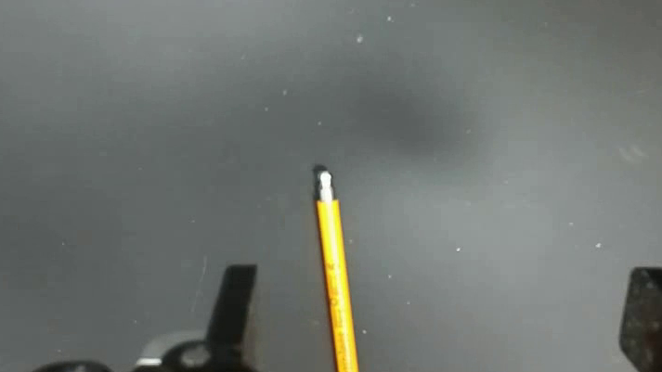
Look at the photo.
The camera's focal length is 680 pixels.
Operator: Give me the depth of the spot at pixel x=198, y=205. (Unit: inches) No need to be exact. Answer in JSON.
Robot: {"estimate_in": 10}
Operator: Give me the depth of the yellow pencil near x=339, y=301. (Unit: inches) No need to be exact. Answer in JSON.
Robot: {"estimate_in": 10}
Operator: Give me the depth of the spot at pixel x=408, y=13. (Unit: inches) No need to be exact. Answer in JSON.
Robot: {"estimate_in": 10}
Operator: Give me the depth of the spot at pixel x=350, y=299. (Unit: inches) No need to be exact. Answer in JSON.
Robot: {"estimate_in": 11}
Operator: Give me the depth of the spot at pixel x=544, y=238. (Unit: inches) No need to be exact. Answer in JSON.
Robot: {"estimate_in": 11}
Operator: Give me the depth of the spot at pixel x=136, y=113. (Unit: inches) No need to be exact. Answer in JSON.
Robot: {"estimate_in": 10}
